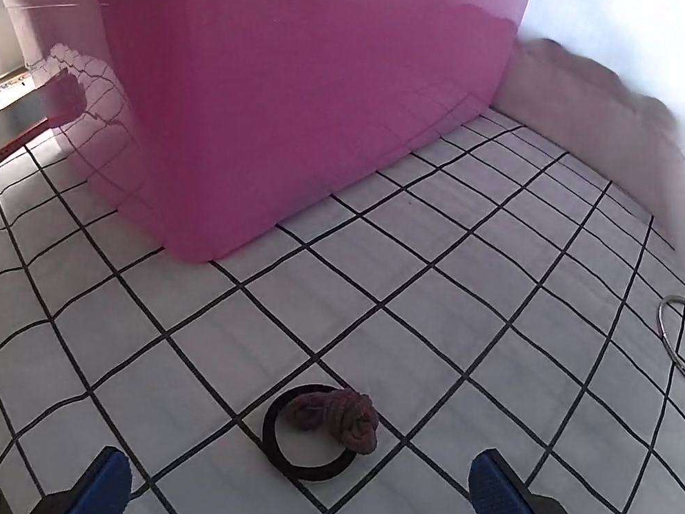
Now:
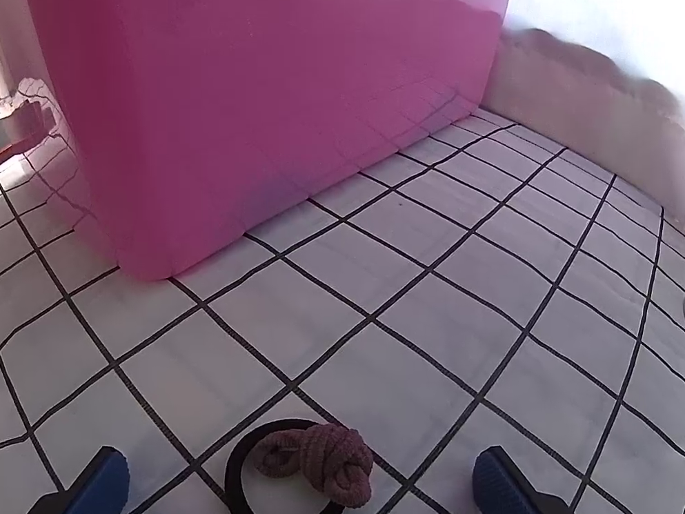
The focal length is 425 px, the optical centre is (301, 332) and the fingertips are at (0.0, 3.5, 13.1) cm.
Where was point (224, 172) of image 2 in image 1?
[266, 174]
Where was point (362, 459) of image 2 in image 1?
[370, 417]
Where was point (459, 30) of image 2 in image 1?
[476, 43]
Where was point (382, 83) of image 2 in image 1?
[403, 95]
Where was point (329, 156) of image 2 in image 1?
[351, 158]
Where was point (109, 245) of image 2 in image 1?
[162, 232]
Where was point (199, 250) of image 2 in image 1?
[238, 238]
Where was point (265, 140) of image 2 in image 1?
[302, 147]
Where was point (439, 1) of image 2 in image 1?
[460, 10]
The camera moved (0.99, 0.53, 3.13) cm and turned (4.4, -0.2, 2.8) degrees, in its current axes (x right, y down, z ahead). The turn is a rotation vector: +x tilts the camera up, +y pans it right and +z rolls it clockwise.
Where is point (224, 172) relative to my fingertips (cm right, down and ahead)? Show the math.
In image 1: (266, 174)
Lens distortion: small
Corrected for the turn = (266, 174) rotated by (-4.4, 0.2, -2.8) degrees = (262, 212)
Parallax in y = 212 − 172 = 40 px
Pixels from centre = 212 − 332 = -120 px
Depth = (focal length × move down − pixels from centre × move ahead) / parallax = (425 × 0.53 − (-120) × 3.13) / 40 = (225.25 − (-375.6)) / 40 = 600.85 / 40 = 15.0 cm
Right of the camera ≈ -2.9 cm
Down from the camera ≈ -6.0 cm
Offset = (right, down, depth) − fingertips = (-2.9, -6.0, 15.0) − (0.0, 3.5, 13.1) = (-2.9, -9.5, 1.9) cm
Is that point where the fingertips would close? no
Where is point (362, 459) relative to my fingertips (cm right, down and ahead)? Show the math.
In image 1: (370, 417)
Lens distortion: small
Corrected for the turn = (370, 417) rotated by (-4.4, 0.2, -2.8) degrees = (378, 448)
Parallax in x = 378 − 362 = 16 px
Pixels from centre = 378 − 301 = 77 px
Depth = (focal length × move right − pixels from centre × move ahead) / parallax = (425 × 0.99 − 77 × 3.13) / 16 = (420.75 − 241.01) / 16 = 179.74 / 16 = 11.2 cm
Right of the camera ≈ 1.7 cm
Down from the camera ≈ 3.5 cm
Offset = (right, down, depth) − fingertips = (1.7, 3.5, 11.2) − (0.0, 3.5, 13.1) = (1.7, 0.0, -1.9) cm
Is that point where the fingertips would close? yes
